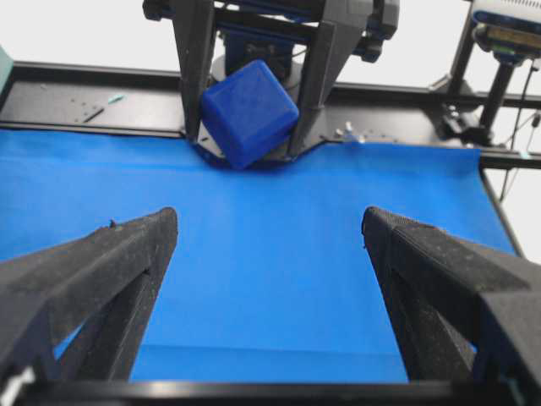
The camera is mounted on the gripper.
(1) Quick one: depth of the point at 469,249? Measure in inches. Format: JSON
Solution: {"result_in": 4.5}
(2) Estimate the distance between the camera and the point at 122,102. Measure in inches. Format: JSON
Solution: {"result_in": 31.4}
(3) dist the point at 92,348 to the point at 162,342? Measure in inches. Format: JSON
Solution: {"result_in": 14.9}
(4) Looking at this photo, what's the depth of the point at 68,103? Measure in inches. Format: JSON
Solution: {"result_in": 30.9}
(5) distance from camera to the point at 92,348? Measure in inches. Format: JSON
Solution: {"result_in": 5.1}
